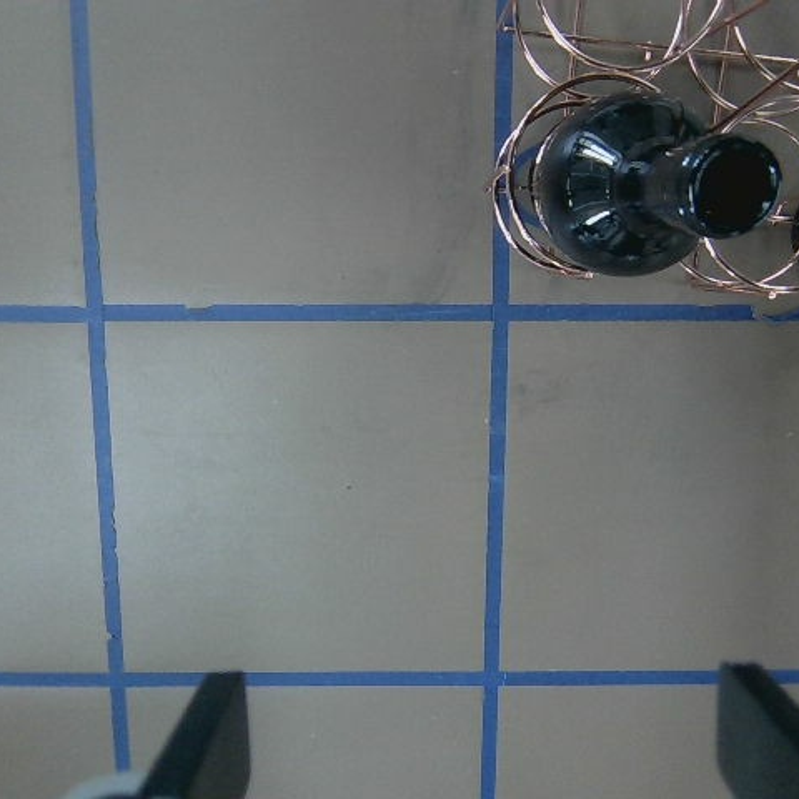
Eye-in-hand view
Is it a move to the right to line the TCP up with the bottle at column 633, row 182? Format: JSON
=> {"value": true}
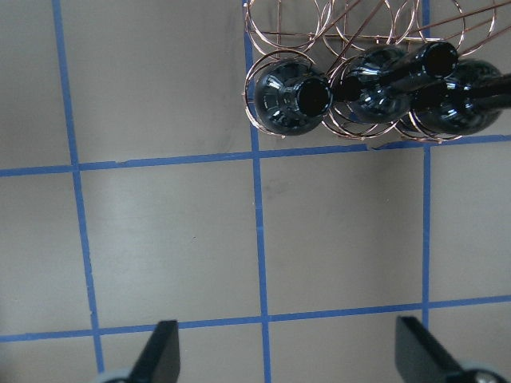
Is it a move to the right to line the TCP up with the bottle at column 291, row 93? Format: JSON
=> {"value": true}
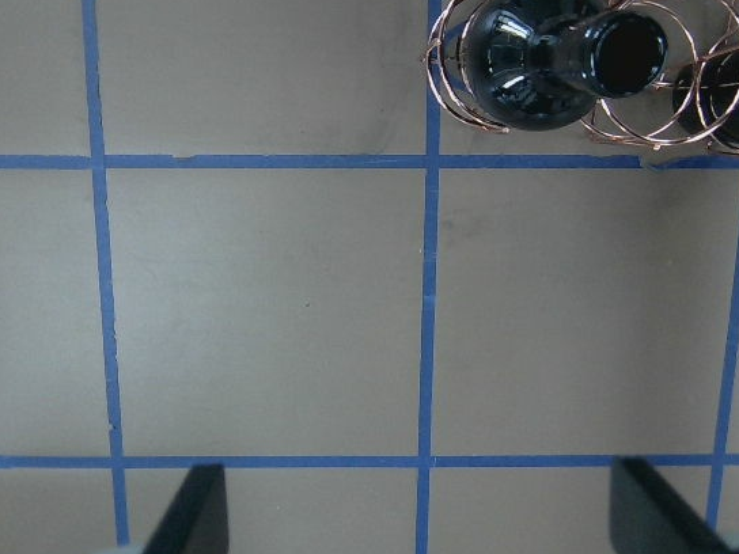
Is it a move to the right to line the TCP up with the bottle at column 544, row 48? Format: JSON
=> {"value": true}
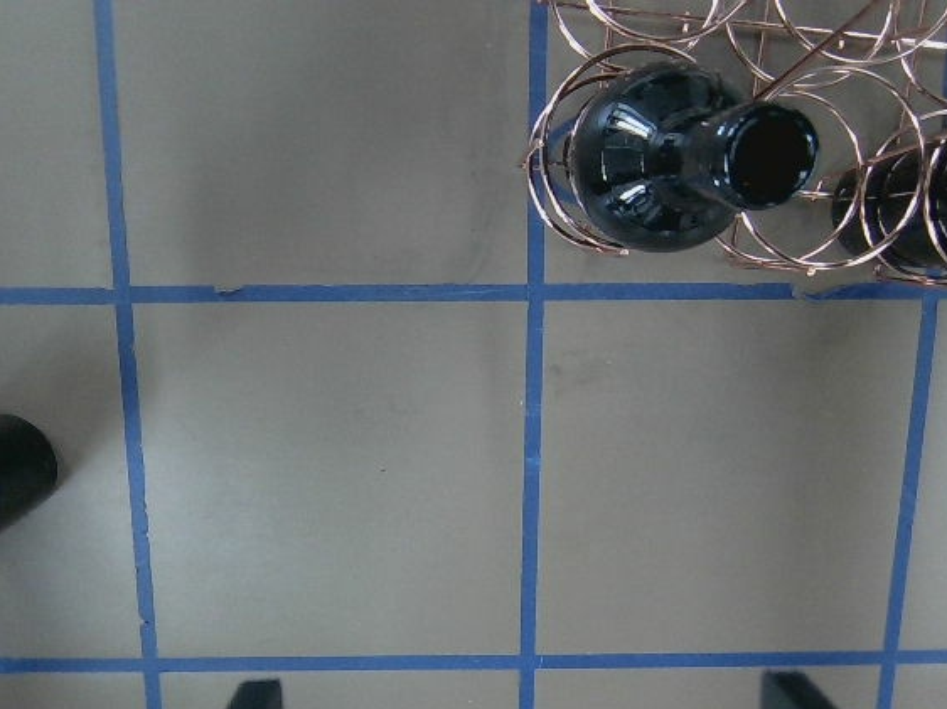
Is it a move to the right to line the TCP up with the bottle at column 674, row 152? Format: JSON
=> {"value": true}
